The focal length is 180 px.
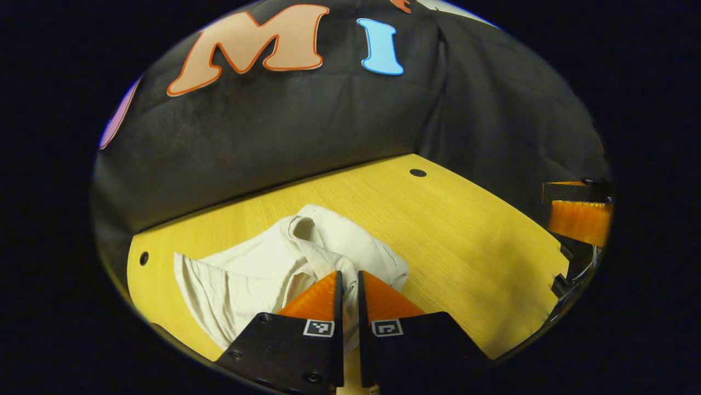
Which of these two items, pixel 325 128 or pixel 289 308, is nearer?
pixel 289 308

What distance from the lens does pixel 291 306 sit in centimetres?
8.6

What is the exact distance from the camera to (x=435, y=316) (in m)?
0.062

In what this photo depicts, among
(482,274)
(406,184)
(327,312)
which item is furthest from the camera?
(406,184)

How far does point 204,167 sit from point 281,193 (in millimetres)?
180

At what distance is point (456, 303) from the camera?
0.549 feet

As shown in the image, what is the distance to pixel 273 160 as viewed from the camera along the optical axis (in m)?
0.318

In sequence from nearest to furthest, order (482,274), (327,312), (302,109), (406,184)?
(327,312) → (482,274) → (302,109) → (406,184)

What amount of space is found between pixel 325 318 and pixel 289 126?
331 millimetres

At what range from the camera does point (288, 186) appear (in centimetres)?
38.0

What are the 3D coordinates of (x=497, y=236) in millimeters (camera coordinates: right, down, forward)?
(308, 85, 260)

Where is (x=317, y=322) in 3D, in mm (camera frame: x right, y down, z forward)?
(-16, 68, 65)

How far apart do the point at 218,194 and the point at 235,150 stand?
116mm

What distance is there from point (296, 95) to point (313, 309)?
342mm

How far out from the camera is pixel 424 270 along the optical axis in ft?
0.711

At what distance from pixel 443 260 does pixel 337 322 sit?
22.0cm

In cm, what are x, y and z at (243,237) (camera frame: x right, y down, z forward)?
(-18.0, 7.2, 25.4)

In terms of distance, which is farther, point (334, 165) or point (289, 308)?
point (334, 165)

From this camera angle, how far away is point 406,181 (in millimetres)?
410

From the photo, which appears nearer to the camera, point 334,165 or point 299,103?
point 299,103

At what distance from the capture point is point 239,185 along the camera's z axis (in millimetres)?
310

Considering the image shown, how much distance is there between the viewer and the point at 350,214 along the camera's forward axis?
0.308 metres

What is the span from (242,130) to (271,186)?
161 mm
